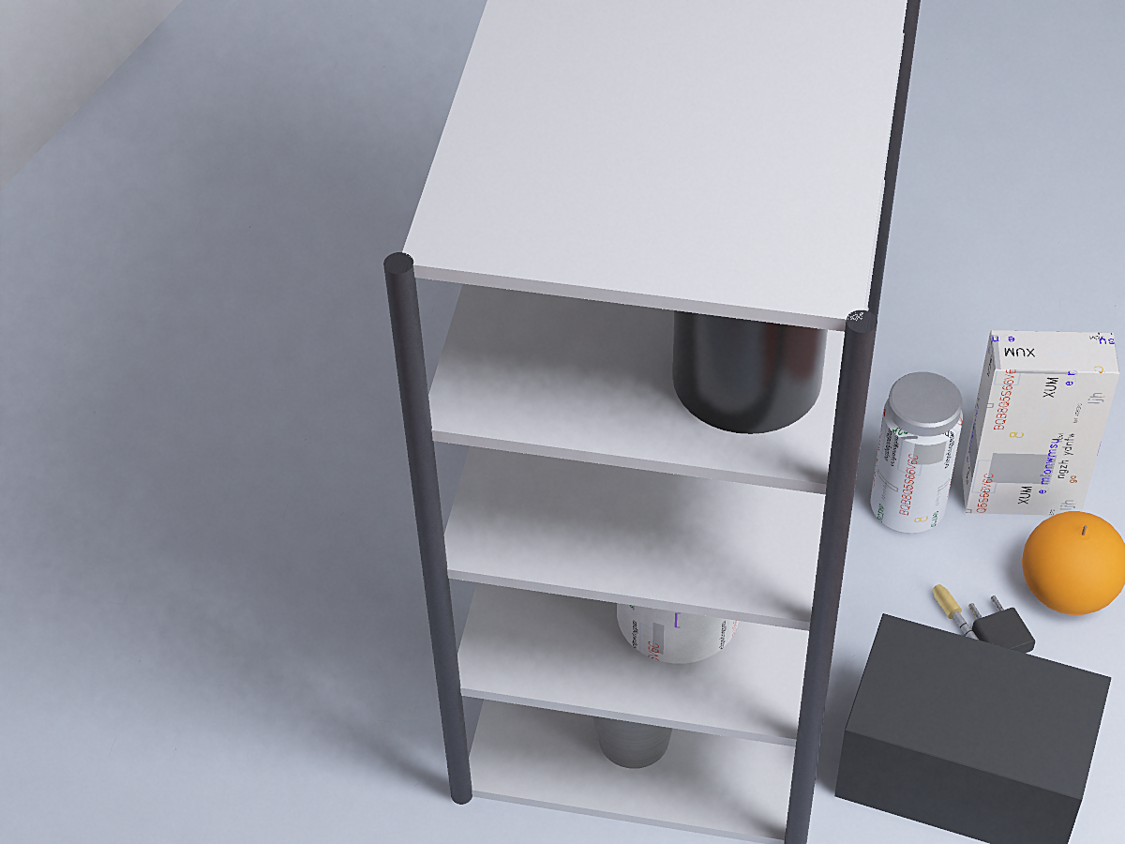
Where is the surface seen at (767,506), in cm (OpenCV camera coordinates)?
(13.1, 5.4, 135.2)

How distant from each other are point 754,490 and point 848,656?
0.30m

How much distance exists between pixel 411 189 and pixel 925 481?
59.3 centimetres

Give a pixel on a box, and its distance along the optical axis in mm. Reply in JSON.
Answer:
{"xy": [1039, 421], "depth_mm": 1608}

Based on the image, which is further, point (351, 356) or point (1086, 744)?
point (351, 356)

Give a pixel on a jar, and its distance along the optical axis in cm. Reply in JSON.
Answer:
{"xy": [917, 452], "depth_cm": 160.5}

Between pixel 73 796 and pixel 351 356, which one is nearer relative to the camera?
pixel 73 796

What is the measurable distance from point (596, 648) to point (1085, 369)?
16.85 inches

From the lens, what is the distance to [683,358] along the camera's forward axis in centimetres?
119.9

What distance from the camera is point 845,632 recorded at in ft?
5.35

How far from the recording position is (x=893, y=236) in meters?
1.90

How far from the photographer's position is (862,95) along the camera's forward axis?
1.19 meters

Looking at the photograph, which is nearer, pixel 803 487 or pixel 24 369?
pixel 803 487

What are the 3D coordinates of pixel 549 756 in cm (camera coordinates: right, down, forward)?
(-0.9, 24.7, 155.5)

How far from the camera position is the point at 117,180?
1.97m

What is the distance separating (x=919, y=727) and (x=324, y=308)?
2.237 ft

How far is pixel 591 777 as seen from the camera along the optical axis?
154.2 centimetres

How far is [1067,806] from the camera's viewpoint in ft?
4.72

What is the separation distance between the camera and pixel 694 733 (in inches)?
61.58
